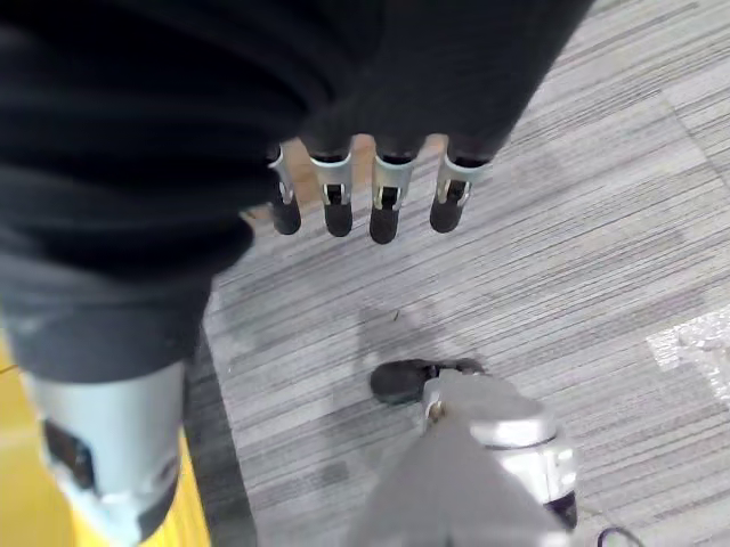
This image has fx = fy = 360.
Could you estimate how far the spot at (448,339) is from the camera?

61.2 centimetres

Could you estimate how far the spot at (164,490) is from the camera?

11.3 centimetres

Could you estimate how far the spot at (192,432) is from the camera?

65.9 centimetres

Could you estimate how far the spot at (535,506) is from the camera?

18.0 centimetres

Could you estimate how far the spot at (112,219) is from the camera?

4.6 centimetres

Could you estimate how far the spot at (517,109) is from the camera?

8.9 centimetres

